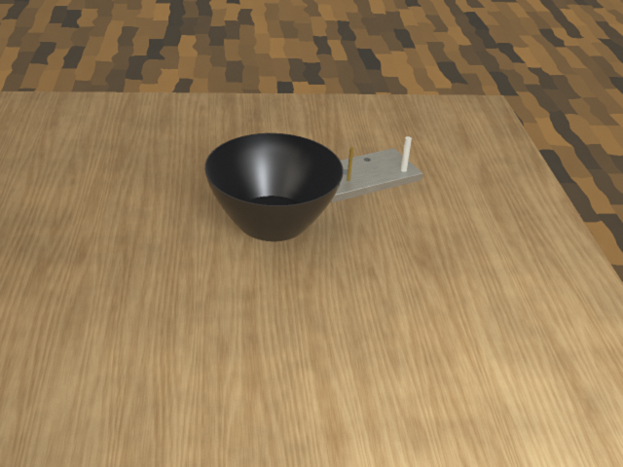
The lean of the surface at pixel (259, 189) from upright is 33°.
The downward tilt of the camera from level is 36°.
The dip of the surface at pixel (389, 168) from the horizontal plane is 0°.
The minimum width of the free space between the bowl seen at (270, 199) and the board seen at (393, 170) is 2.6 centimeters.
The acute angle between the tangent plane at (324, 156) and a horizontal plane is 75°.
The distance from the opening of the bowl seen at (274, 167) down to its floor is 6.1 centimeters.
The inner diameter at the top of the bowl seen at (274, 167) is 13.7 centimeters.
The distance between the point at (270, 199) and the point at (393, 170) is 15.5 centimeters.
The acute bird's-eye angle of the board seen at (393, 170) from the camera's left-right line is 28°.
